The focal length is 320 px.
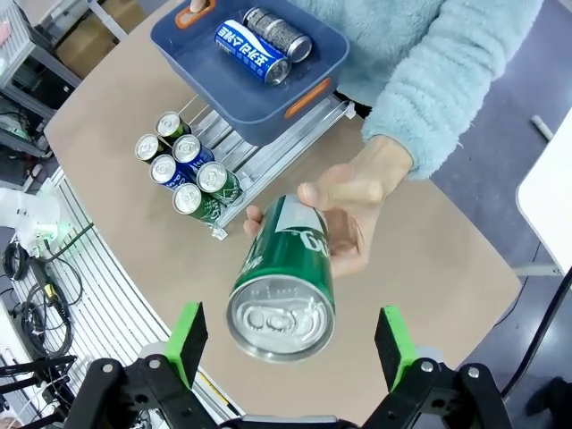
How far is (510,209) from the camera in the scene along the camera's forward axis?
1390 millimetres

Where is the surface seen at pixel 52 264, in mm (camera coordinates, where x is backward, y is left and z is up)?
(-842, 750, -137)

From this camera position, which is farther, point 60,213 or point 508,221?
point 508,221

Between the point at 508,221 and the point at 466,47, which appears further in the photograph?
the point at 508,221

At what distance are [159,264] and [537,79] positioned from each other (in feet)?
7.449

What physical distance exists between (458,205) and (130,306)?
1.464 meters

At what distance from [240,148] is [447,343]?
577mm

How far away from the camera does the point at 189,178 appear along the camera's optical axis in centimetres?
57.5

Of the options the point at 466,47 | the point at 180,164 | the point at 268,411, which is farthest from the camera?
the point at 268,411

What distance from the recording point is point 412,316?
56.4 centimetres

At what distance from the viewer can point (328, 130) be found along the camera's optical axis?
63.5 centimetres

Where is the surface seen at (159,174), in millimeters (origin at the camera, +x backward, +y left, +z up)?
(-523, 216, 82)

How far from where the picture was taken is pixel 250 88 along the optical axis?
46.2 cm

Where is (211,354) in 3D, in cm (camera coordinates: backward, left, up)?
(-60.7, 14.9, -26.8)

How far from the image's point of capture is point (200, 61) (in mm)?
475

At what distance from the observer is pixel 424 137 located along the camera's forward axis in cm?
31.5

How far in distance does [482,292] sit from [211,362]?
0.567 meters

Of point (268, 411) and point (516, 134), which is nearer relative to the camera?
point (268, 411)

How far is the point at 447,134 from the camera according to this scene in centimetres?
32.4

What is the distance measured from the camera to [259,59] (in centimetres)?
42.3

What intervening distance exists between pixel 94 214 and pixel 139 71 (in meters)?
0.391

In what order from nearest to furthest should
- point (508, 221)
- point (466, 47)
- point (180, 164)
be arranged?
point (466, 47) → point (180, 164) → point (508, 221)

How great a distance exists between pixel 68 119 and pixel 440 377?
101.3cm
